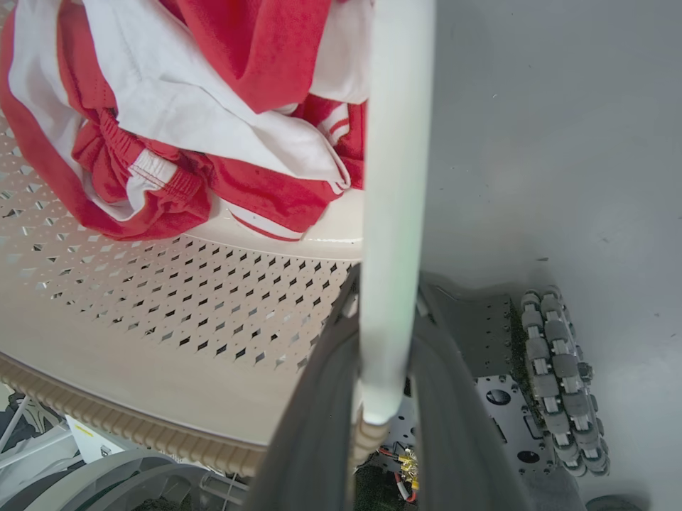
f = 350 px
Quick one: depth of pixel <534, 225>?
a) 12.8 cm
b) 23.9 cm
b
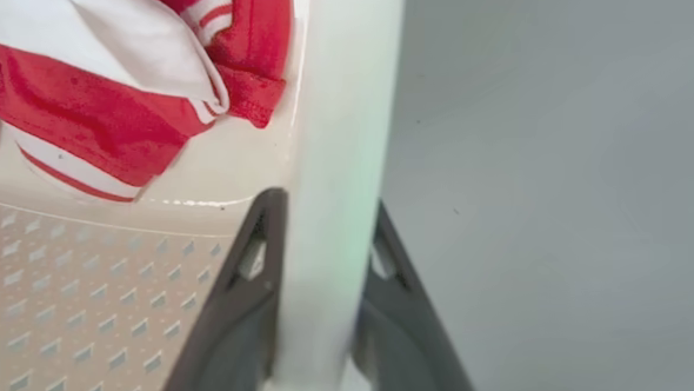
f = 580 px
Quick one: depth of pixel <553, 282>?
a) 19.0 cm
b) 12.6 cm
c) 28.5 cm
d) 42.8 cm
c
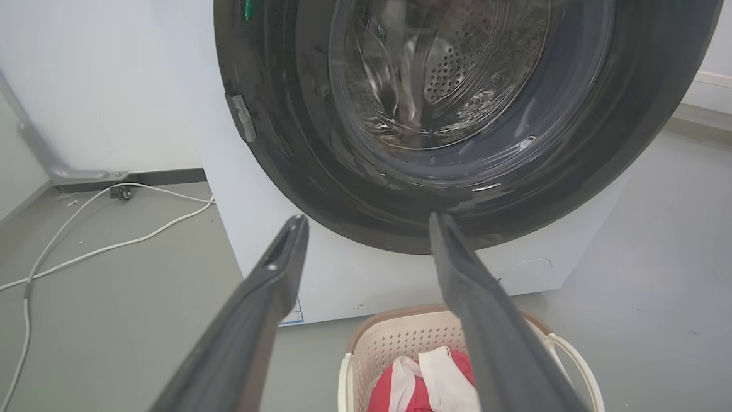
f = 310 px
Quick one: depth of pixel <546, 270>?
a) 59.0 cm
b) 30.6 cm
a
